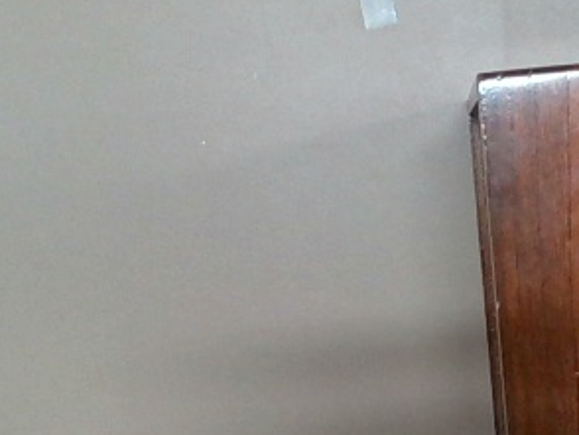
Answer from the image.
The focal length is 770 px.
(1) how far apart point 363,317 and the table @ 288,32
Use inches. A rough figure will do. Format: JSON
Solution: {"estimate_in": 9}
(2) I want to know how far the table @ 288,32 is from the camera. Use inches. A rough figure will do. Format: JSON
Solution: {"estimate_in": 23}
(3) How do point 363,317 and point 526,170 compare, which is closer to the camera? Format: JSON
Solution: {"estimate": "point 526,170"}
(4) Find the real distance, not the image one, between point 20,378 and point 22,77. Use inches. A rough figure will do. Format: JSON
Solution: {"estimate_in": 9}
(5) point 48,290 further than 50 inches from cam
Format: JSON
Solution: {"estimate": false}
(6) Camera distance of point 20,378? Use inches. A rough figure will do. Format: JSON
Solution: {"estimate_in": 26}
